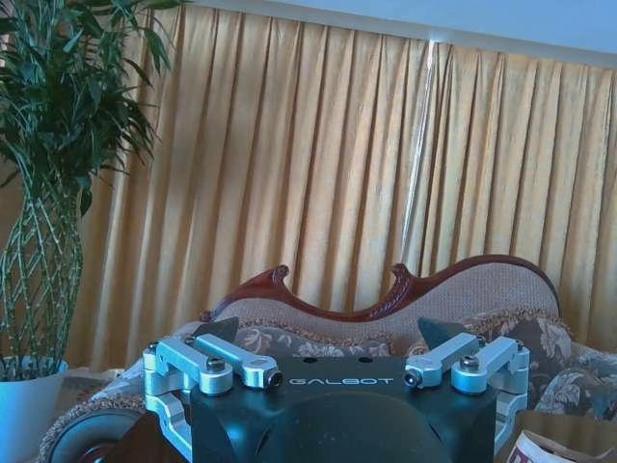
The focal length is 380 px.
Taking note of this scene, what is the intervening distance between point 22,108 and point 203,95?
102.2 cm

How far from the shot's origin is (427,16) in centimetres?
200.4

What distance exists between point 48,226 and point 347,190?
1535 millimetres

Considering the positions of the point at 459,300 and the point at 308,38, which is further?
the point at 308,38

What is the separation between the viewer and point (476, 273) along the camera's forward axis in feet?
5.905

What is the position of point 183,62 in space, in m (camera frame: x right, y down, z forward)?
(-0.764, -1.053, 2.280)

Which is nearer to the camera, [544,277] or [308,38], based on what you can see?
[544,277]

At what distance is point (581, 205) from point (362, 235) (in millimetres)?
1441

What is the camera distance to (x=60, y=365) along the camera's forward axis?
5.454ft

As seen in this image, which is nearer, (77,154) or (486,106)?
(77,154)

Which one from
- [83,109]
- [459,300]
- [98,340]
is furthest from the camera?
[98,340]

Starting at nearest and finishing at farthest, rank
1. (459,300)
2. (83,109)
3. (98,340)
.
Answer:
1. (83,109)
2. (459,300)
3. (98,340)

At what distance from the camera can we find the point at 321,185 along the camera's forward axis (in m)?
2.315

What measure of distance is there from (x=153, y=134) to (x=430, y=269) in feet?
6.137

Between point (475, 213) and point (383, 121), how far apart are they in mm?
824

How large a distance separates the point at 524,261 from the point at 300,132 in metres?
1.421

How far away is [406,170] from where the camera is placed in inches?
91.83

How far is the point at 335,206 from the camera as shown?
2318 mm

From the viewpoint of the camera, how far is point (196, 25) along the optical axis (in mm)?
2284

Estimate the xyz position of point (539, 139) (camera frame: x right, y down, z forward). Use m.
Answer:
(1.461, -0.620, 2.403)

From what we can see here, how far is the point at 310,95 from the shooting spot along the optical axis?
2320 mm

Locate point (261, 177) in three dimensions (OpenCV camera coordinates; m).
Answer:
(-0.294, -0.357, 2.314)

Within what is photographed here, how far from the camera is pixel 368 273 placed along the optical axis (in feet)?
7.608
